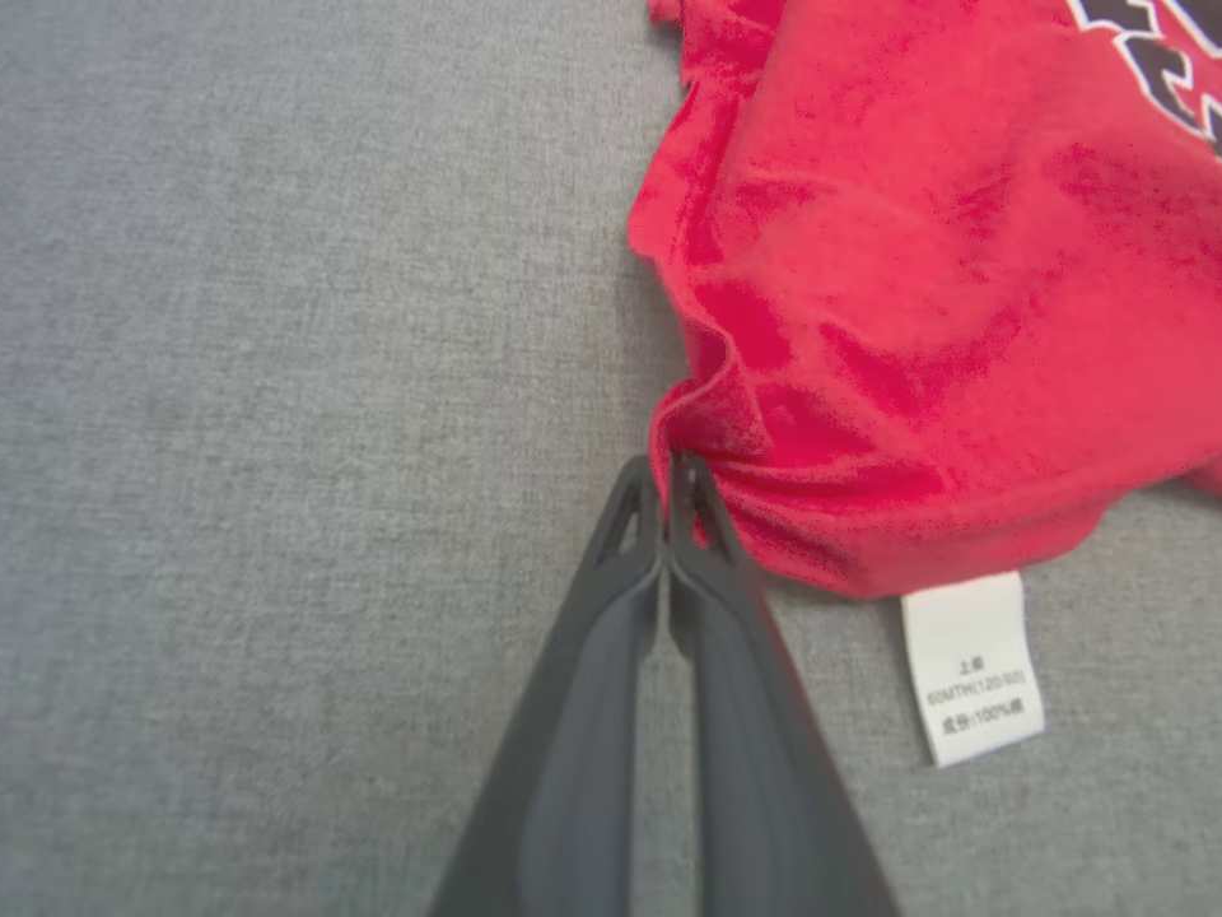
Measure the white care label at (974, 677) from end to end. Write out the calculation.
Actual size ≈ 3.1 cm
Opposite edges: (958, 585), (988, 753)
Size in pixels = sqrt((988 - 958)^2 + (753 - 585)^2) = 171 px
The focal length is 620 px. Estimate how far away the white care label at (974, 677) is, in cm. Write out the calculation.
Depth = focal length * actual size / size in pixels = 620 * 3.1 / 171 = 11.2 cm
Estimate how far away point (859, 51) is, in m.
0.161
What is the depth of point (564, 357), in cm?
13.4
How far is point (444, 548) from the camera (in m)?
0.114
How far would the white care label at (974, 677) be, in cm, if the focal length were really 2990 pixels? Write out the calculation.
Depth = focal length * actual size / size in pixels = 2990 * 3.1 / 171 = 54.2 cm
